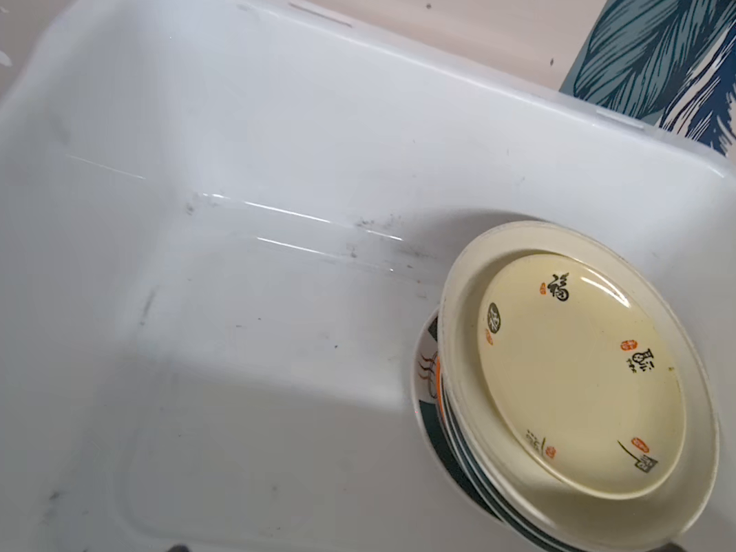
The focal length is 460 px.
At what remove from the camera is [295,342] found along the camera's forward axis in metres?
0.331

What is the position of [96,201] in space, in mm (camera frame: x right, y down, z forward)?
(-140, -35, 265)

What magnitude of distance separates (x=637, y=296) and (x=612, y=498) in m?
0.148

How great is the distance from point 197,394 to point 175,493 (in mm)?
55

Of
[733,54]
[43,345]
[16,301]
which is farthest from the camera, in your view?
[733,54]

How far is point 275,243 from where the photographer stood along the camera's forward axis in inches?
14.69

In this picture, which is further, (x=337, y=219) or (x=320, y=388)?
(x=337, y=219)

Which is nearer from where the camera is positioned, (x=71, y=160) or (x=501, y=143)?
(x=71, y=160)

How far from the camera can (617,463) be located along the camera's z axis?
24.8 cm

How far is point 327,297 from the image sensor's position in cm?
35.6

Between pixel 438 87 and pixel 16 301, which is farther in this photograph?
pixel 438 87

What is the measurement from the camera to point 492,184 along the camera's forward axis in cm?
34.5

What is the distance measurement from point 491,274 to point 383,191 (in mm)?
111

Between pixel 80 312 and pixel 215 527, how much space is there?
5.12 inches

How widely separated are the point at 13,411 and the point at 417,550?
213 mm

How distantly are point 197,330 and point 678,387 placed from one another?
0.321m

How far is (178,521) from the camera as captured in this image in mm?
258

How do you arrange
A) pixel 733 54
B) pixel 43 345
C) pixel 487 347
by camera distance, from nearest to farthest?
1. pixel 43 345
2. pixel 487 347
3. pixel 733 54

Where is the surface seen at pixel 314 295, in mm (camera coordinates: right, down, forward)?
(-38, 15, 355)

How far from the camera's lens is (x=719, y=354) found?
0.931ft

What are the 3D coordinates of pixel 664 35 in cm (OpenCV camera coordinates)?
(19.5, -14.7, 29.1)

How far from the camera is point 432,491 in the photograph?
0.943ft

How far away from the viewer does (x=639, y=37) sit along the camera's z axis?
0.965 ft
